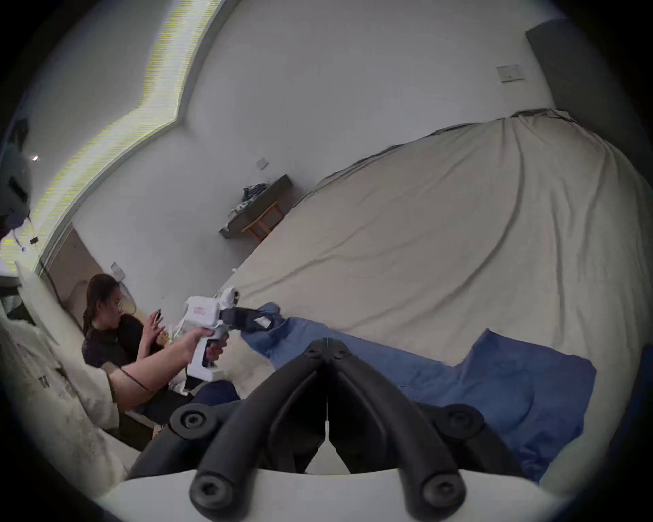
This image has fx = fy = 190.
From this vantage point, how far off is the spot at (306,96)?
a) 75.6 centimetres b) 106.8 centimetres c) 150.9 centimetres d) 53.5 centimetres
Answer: b)
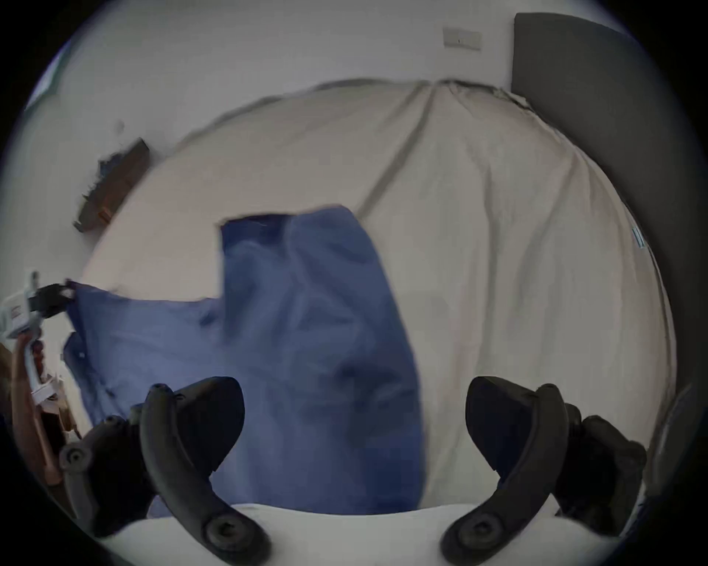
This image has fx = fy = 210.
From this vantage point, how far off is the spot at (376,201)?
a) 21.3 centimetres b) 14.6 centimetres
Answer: a)
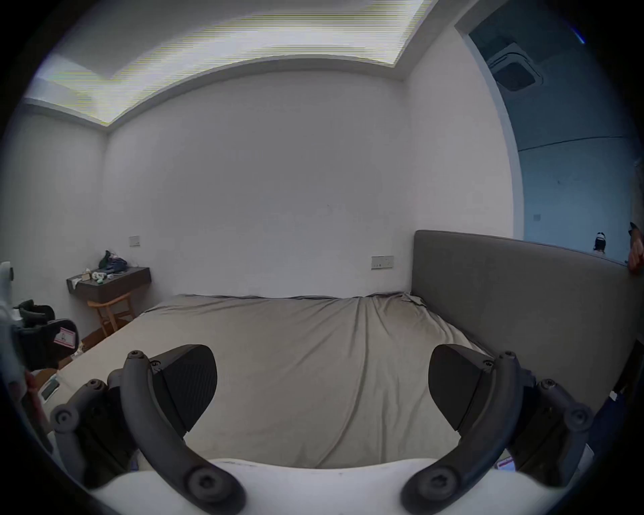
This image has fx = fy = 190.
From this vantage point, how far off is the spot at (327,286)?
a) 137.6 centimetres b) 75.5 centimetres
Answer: a)
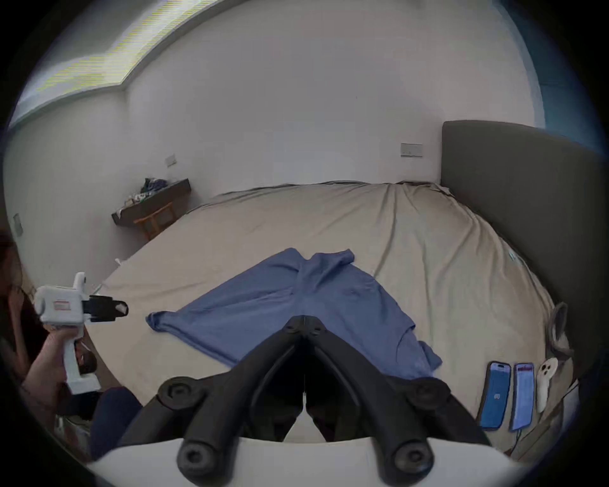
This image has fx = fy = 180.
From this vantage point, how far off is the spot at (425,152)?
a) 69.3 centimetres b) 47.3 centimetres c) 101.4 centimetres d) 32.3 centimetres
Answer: c)
